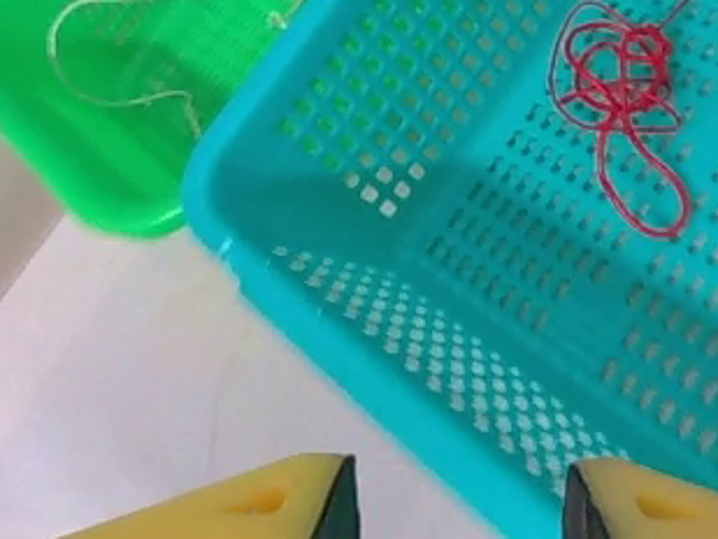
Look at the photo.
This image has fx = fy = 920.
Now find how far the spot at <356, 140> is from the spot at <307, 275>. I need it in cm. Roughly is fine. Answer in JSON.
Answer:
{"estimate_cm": 8}
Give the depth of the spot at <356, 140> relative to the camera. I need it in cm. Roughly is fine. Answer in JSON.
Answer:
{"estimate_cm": 38}
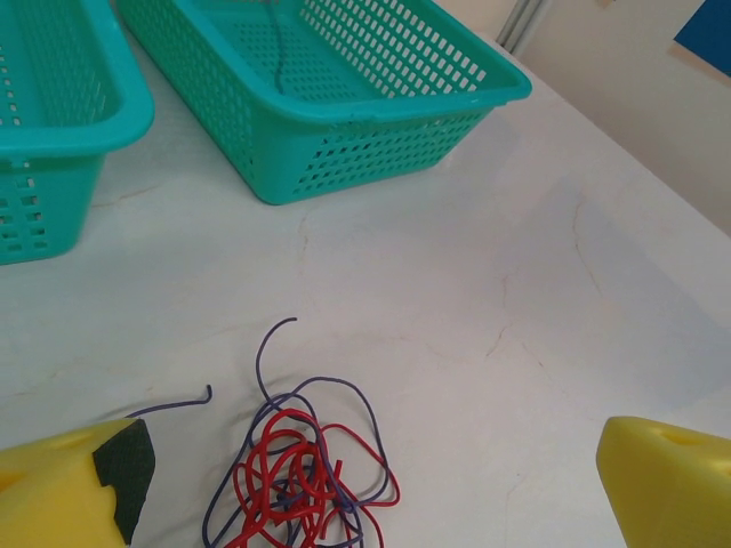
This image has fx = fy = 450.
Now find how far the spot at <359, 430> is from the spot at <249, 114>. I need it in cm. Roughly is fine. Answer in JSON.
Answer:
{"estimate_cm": 19}
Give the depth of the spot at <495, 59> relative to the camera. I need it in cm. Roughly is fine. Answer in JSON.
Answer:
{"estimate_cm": 38}
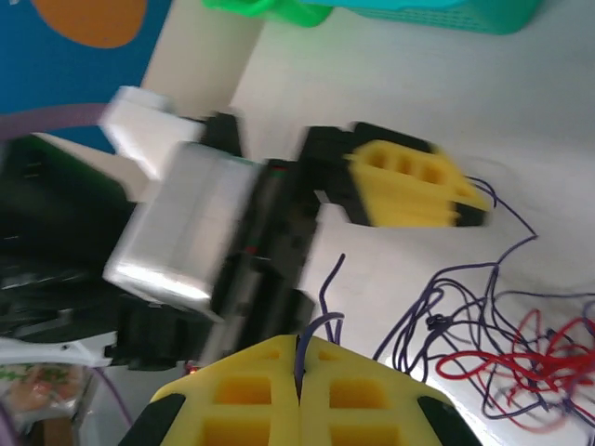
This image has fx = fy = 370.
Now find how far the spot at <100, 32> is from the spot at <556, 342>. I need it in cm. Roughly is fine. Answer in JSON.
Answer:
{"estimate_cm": 65}
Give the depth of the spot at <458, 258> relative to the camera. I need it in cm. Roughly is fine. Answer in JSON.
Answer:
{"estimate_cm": 29}
